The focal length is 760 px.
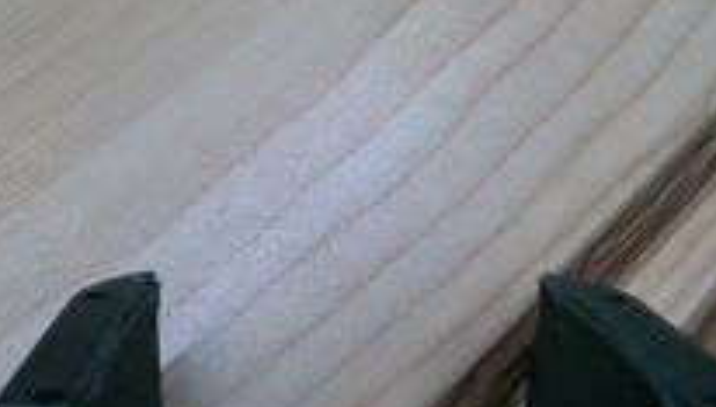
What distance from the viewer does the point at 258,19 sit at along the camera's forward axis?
0.14m

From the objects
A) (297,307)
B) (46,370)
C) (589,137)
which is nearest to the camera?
(46,370)

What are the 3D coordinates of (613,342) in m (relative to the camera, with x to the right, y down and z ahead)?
(0.026, 0.014, 0.079)

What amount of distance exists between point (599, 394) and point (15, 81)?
10.6cm

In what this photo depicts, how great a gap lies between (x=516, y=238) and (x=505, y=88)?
0.03 metres

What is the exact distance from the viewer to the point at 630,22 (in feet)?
0.48

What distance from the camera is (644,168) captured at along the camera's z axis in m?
0.13

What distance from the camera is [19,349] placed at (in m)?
0.10

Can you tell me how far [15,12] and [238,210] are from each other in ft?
0.19

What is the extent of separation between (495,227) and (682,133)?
38 millimetres

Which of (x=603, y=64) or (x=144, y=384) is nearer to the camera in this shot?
(x=144, y=384)

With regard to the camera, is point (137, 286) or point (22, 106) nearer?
point (137, 286)

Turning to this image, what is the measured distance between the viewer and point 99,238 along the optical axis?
115 mm

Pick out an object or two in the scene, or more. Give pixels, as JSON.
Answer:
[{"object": "outermost chopstick", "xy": [578, 266]}]

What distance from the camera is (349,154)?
0.416 feet

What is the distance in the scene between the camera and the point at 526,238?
0.401 feet

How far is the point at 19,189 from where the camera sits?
0.386ft

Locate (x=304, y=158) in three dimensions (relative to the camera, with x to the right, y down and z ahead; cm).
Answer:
(-0.9, -0.7, 12.6)
